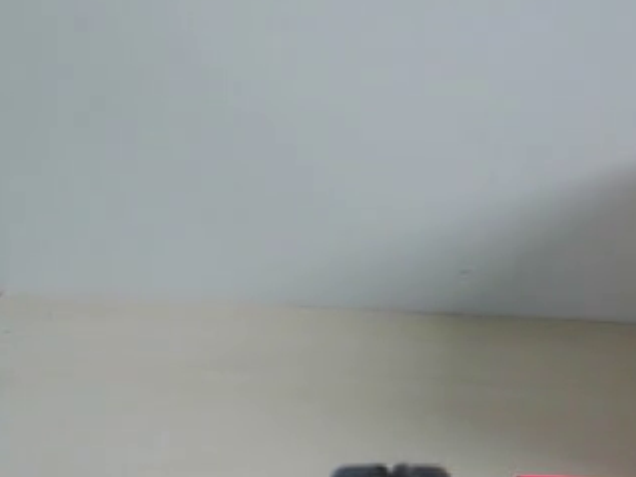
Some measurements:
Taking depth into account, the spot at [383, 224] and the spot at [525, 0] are 6.7 inches apart.
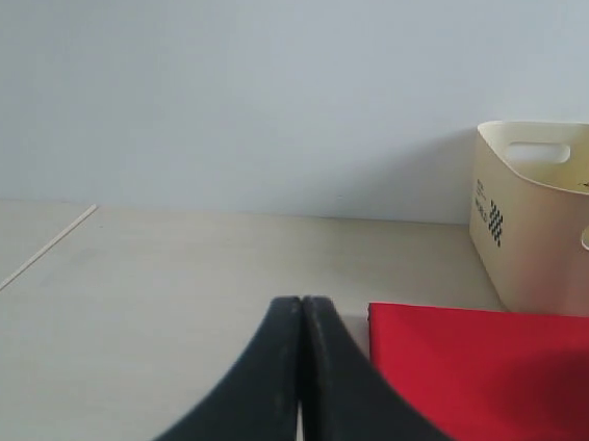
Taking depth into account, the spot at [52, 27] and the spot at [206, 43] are 7.1 inches apart.
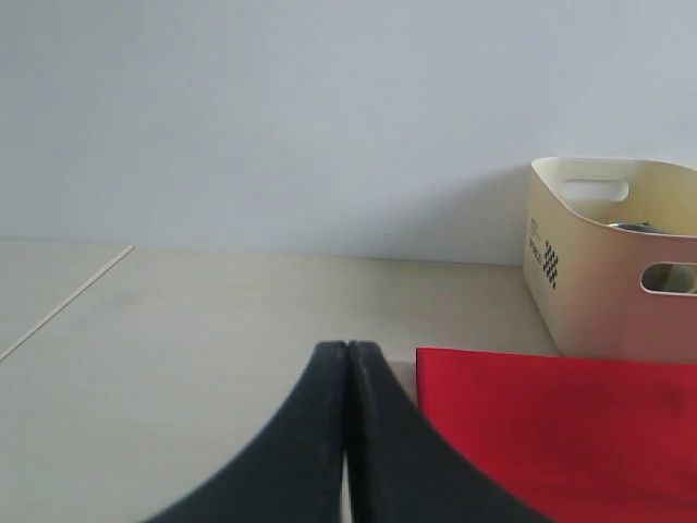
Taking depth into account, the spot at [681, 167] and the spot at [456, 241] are 9.9 inches apart.
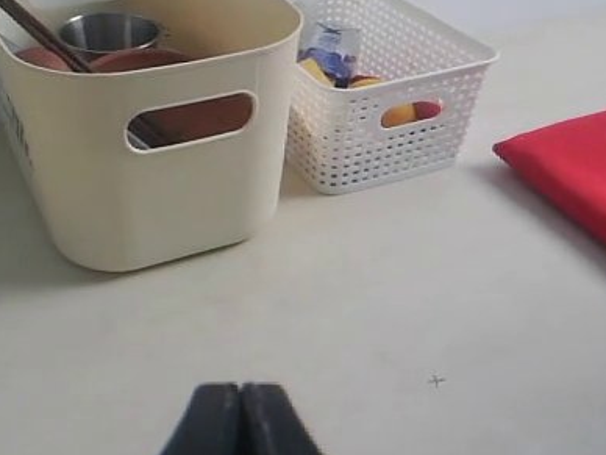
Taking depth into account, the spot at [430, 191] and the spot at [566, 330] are 6.1 inches apart.
